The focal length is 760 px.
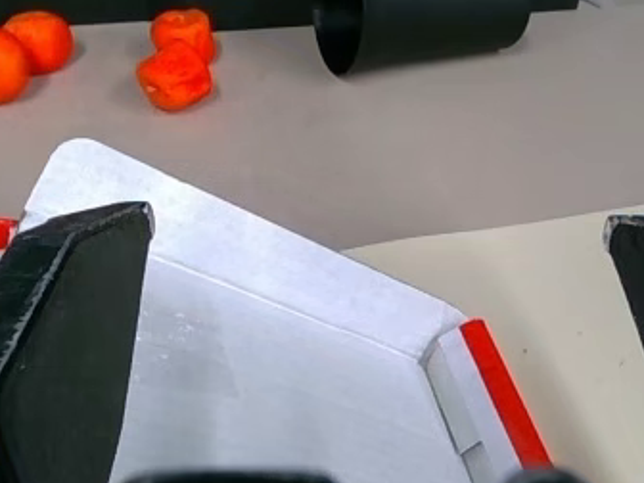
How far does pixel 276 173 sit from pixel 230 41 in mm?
147

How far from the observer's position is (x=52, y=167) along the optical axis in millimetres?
189

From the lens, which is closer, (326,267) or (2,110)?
(326,267)

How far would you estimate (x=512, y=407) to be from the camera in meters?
0.211

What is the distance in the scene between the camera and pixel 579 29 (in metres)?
0.504

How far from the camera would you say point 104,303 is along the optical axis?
0.084 metres

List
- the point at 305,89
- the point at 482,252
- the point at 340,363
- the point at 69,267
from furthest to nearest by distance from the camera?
the point at 305,89, the point at 482,252, the point at 340,363, the point at 69,267

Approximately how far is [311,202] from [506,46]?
7.93 inches

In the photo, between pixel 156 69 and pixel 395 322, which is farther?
pixel 156 69

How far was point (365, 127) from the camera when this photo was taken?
1.294ft

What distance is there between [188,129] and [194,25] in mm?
69

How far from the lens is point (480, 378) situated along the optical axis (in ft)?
0.717

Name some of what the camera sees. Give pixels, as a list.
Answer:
- lid (282, 347)

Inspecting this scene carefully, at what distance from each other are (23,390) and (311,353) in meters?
0.154

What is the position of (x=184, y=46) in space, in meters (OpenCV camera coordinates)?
(-0.073, -0.104, 0.399)

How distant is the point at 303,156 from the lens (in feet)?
1.218

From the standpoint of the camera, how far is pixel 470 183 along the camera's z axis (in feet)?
1.154

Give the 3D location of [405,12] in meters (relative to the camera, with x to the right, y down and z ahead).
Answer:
(0.045, -0.123, 0.398)
